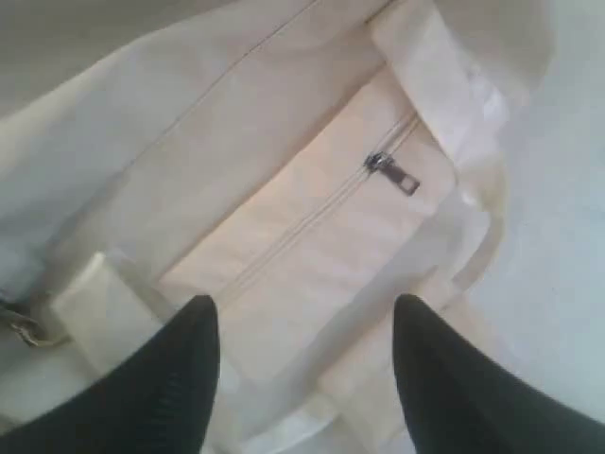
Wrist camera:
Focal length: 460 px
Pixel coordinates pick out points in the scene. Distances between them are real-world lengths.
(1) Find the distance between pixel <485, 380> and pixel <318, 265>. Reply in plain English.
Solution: Straight line: 21.6 centimetres.
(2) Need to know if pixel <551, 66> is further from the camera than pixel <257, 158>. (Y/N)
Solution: Y
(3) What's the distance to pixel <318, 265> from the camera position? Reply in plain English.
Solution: The depth is 29.4 centimetres.
